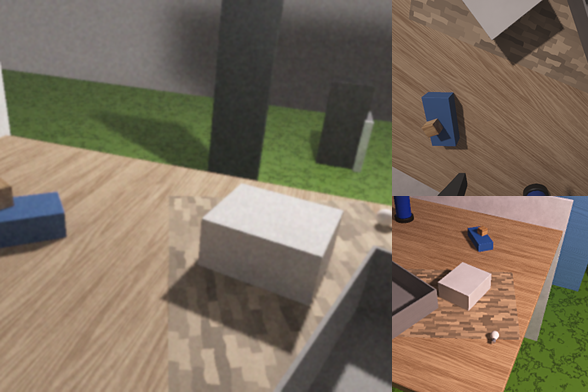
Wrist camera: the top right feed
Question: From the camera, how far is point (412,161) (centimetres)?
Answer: about 56.9 cm

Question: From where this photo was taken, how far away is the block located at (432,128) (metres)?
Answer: about 0.422 m

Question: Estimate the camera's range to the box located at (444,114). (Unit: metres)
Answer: about 0.438 m

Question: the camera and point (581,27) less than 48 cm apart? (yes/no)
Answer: yes

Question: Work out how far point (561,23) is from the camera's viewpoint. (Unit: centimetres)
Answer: about 34.7 cm

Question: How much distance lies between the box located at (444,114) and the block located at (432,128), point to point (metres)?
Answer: about 0.042 m

